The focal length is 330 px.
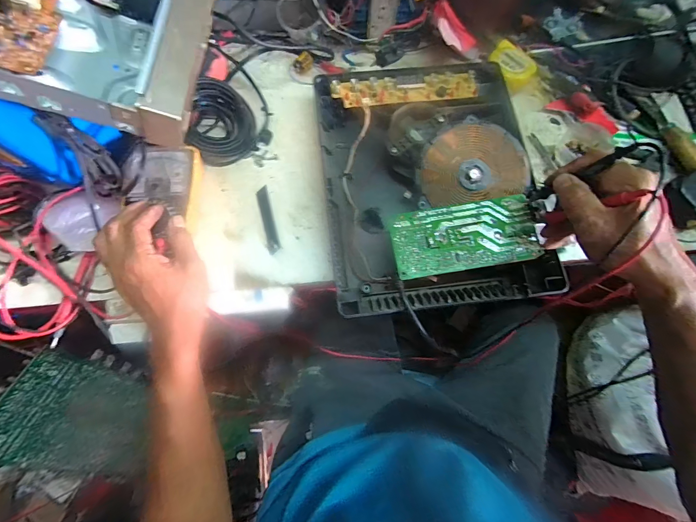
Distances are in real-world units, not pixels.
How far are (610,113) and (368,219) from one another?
400 mm

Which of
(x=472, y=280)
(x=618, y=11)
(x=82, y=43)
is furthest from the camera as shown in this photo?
(x=618, y=11)

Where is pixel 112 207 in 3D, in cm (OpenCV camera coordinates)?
(-30.3, -6.9, 42.3)

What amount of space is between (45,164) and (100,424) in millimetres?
442

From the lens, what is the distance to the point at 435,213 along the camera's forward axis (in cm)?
40.0

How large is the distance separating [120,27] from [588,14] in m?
0.621

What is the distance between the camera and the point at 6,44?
0.277 meters

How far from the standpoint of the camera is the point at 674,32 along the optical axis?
0.463m

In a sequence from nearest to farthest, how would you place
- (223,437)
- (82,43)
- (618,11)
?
(82,43), (618,11), (223,437)

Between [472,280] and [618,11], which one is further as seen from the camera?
[618,11]

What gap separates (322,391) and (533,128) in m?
0.524

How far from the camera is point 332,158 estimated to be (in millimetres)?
453

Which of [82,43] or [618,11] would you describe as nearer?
[82,43]

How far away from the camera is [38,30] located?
29.3 centimetres

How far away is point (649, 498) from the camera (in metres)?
0.545

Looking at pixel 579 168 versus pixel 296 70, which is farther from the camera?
pixel 296 70

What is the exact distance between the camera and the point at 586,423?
0.614 metres

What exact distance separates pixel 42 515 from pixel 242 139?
30.12 inches

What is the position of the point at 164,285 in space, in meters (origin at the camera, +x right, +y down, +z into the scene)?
(-0.195, 0.025, 0.350)

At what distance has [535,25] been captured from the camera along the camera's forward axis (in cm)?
50.9

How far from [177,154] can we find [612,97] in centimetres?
61.7

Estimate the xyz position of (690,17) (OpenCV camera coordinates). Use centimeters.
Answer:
(47.3, -33.7, 45.6)

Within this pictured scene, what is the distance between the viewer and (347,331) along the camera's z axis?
1.891 feet
